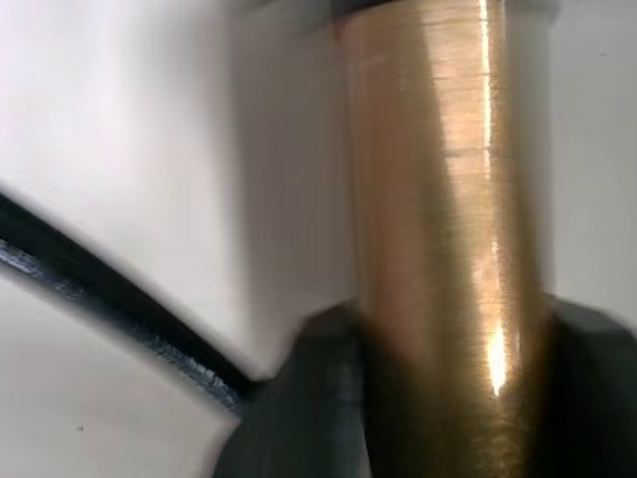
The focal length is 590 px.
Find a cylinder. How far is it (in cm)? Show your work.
Pixel: (450, 301)
Edges: (361, 311), (543, 299)
Apparent span = √((543 - 361)² + (311 - 299)²) = 182 px
Physical span ≈ 2.4 cm
Depth = focal length × physical span / apparent span = 590 × 2.4 / 182 = 7.8 cm
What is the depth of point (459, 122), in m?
0.071
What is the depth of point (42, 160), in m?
0.096
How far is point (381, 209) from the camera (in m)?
0.075
